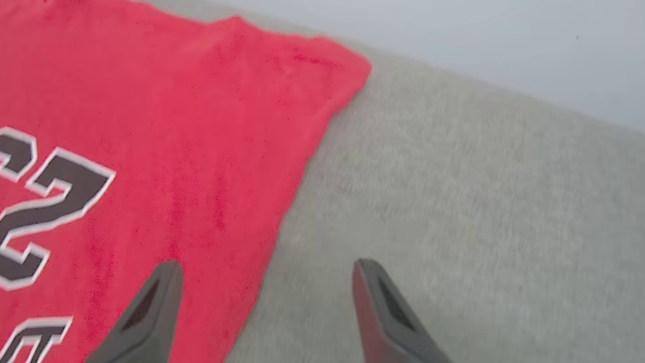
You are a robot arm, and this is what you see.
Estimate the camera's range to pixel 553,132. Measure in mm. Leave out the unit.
294
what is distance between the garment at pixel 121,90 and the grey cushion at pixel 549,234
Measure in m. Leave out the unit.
0.271
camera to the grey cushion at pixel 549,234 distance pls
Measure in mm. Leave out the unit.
248
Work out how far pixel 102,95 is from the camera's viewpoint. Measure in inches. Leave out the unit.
10.2
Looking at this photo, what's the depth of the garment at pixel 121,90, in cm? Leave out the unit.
26.5
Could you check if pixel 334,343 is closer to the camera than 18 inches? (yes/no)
yes
